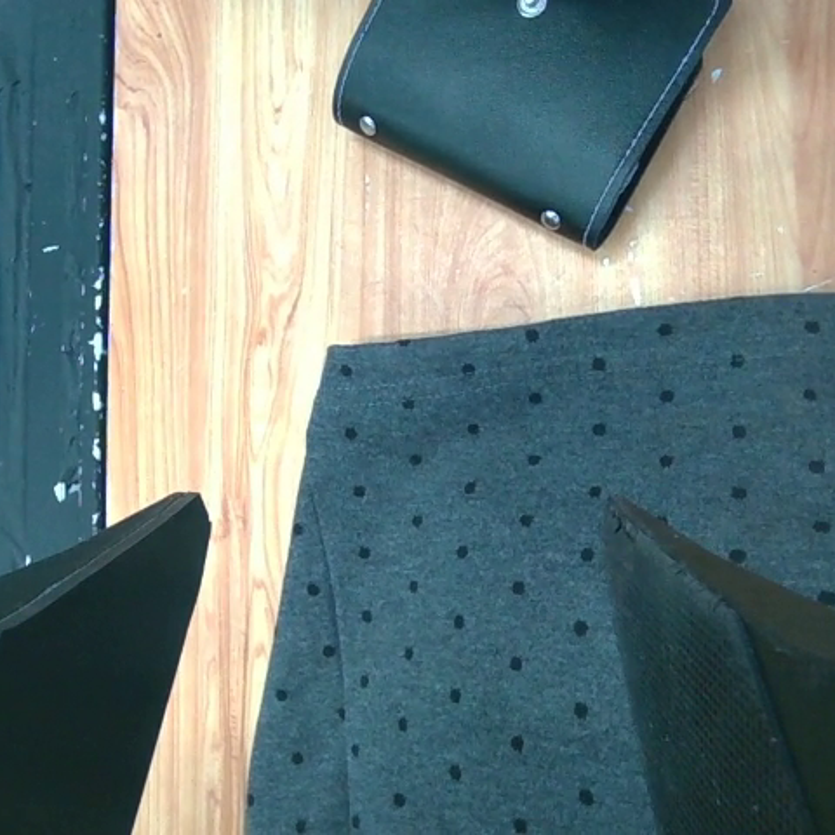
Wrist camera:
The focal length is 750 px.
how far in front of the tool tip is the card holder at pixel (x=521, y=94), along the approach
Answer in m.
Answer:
About 0.139m.
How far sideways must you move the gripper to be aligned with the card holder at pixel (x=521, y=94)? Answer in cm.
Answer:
Right by 3.5cm.
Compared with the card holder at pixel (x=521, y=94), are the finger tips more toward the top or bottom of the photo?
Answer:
Bottom.
